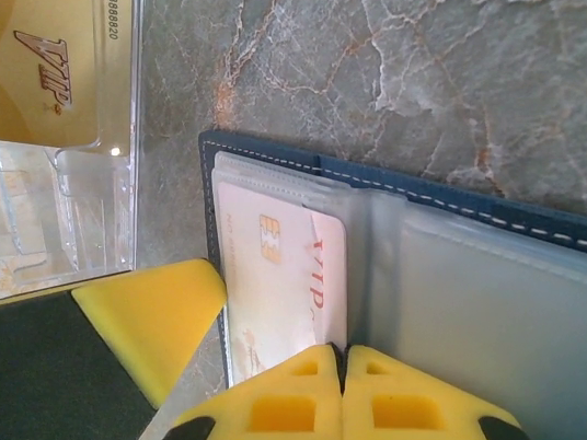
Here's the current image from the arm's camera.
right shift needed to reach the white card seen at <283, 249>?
no
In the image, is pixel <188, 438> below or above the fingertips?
below
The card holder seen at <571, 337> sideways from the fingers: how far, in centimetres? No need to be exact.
3 to the right
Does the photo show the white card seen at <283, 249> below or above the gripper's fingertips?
above
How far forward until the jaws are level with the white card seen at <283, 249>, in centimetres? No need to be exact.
2
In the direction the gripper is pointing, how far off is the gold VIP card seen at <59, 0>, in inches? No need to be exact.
4
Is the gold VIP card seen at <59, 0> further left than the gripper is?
yes
